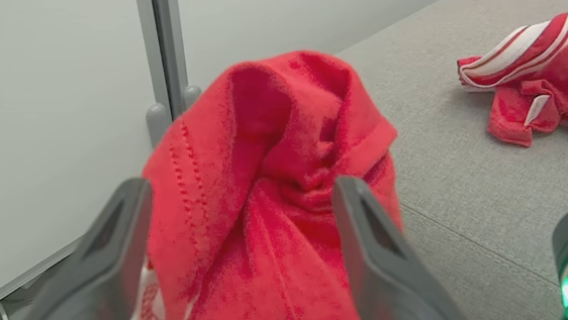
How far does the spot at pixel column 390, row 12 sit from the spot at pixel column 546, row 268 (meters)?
Roughly 0.998 m.
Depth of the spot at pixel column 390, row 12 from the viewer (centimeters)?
About 125.9 cm.
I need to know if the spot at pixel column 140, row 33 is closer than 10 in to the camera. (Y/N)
N
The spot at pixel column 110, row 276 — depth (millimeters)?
About 78 mm from the camera.
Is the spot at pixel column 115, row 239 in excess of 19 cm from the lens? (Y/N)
N
